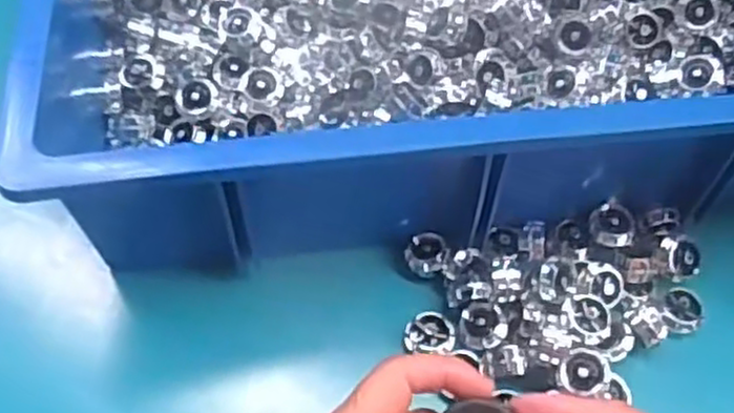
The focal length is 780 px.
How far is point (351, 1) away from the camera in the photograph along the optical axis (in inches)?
19.04

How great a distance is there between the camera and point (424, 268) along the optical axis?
42.9 centimetres

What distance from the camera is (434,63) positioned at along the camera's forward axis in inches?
16.83

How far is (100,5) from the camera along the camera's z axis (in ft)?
1.555

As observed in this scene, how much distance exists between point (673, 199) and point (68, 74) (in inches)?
14.44

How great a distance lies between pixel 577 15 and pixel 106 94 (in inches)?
11.30

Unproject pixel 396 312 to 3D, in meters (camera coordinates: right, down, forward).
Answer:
(0.017, 0.059, 0.443)

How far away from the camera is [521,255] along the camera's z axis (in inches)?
17.01

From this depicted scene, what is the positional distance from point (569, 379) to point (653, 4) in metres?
0.261

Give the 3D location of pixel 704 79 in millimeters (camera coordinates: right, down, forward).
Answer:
(197, -74, 449)

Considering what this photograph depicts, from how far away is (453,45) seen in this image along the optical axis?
0.454m

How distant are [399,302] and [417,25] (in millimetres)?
161

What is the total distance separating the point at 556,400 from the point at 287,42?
0.281 meters

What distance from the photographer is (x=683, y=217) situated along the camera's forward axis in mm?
447

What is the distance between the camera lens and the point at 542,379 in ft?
1.295

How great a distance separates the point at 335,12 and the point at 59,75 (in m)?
0.171

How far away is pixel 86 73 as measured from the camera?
18.99 inches

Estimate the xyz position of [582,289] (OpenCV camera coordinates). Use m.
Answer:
(0.114, 0.043, 0.412)
